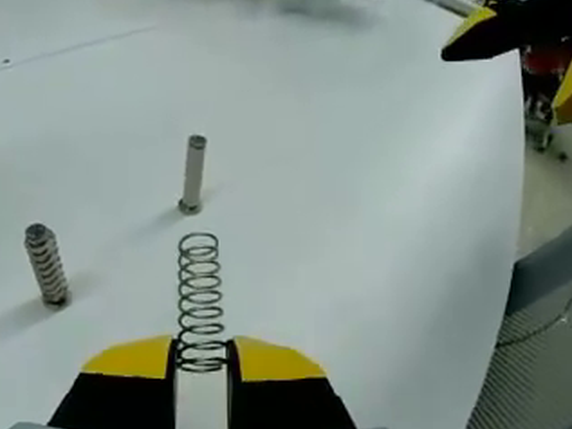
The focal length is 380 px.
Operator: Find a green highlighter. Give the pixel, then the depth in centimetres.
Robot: I can't find the green highlighter in this picture.
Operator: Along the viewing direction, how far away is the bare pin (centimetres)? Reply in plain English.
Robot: The camera sees the bare pin at a depth of 23.8 centimetres.
